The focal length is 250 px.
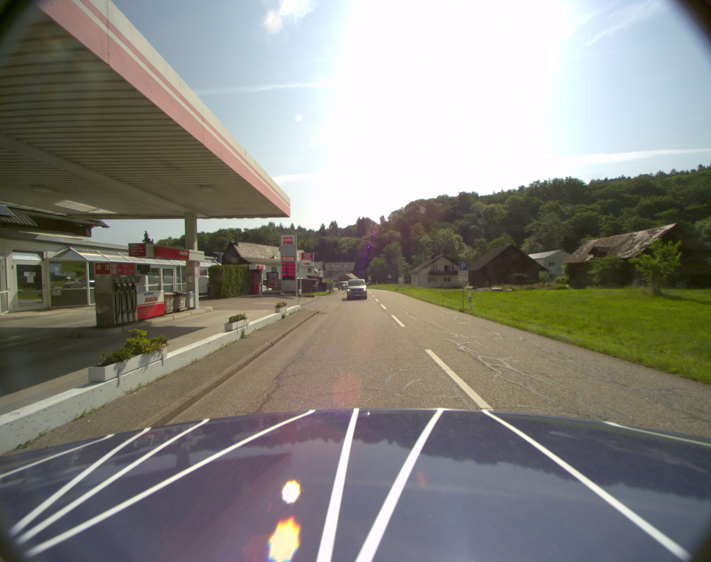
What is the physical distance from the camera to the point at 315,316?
40.7 ft

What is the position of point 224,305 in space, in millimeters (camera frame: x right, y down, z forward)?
(-8431, 1370, 15882)

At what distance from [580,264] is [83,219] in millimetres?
53582

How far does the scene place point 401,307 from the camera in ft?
61.3

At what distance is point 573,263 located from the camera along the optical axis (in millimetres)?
39597

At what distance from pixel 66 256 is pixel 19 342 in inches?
335

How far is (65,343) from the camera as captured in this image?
6.79 meters

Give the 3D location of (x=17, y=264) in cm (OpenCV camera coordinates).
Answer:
(-1472, -84, 1083)

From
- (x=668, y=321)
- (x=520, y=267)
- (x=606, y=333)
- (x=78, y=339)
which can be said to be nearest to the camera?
(x=78, y=339)

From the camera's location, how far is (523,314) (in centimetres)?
1394

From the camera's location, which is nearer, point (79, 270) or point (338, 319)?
point (338, 319)

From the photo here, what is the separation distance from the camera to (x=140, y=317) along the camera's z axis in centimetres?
833

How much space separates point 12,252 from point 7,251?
0.52 ft

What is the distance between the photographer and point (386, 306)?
782 inches

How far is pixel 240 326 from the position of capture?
6.72 m

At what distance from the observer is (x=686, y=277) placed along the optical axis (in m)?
25.3

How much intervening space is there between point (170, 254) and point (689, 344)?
674 inches

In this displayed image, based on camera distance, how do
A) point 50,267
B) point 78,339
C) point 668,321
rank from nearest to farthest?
point 78,339 < point 668,321 < point 50,267

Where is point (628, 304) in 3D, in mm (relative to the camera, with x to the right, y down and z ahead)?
(18004, 1368, 16576)

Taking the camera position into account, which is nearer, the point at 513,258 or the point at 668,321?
the point at 668,321

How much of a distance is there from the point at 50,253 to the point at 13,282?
1896 millimetres

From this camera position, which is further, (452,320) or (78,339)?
(452,320)

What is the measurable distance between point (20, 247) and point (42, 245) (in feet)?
2.53
